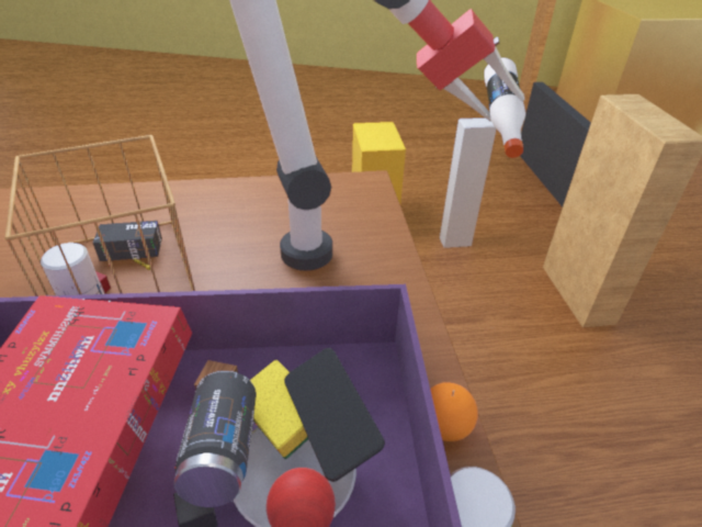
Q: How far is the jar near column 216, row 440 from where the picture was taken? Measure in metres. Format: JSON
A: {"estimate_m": 0.520}
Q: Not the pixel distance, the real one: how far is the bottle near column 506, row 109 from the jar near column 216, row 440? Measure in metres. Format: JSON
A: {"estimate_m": 0.722}
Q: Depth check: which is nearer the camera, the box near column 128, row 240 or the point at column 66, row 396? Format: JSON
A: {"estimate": "point at column 66, row 396"}
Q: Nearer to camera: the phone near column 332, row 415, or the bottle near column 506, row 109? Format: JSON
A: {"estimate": "phone"}
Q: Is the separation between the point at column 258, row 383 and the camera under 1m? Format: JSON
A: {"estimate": true}
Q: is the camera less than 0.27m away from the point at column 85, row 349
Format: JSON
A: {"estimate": false}
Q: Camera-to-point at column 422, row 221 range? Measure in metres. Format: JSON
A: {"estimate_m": 2.263}
